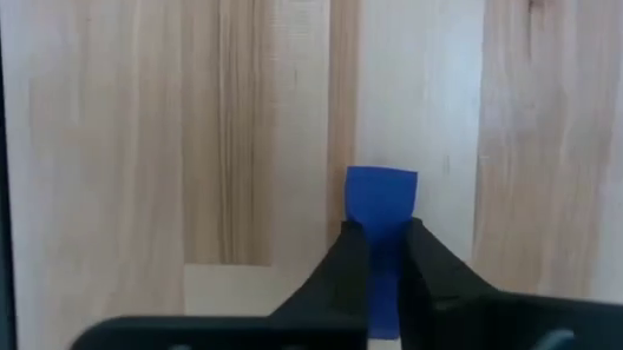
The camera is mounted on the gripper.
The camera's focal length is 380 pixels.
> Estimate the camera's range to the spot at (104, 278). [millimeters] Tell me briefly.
Looks like 95 mm.
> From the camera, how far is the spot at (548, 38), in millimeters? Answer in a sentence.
The spot at (548, 38) sits about 88 mm away.
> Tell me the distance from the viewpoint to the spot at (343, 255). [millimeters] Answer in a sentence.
That's 81 mm.
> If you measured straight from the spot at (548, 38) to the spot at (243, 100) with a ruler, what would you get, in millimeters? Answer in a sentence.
It comes to 74 mm.
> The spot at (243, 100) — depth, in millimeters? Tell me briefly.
Roughly 90 mm.
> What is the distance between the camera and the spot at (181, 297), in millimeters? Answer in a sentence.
That's 96 mm.
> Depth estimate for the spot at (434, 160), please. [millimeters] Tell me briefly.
Depth: 92 mm.
